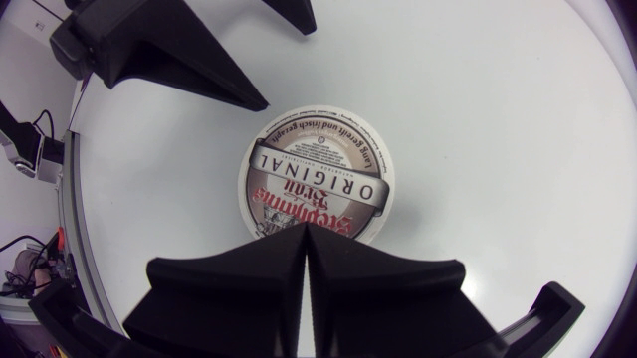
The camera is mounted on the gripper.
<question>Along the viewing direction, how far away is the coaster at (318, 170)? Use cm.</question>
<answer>14.3 cm</answer>
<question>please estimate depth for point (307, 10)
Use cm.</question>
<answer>12.9 cm</answer>
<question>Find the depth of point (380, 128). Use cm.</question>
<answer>13.9 cm</answer>
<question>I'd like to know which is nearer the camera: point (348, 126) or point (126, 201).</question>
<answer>point (348, 126)</answer>
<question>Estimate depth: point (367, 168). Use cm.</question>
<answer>13.6 cm</answer>
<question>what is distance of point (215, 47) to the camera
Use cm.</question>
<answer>7.5 cm</answer>
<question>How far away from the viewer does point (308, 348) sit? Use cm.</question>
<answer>12.0 cm</answer>
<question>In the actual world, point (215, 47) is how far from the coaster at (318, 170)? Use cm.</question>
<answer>9.5 cm</answer>
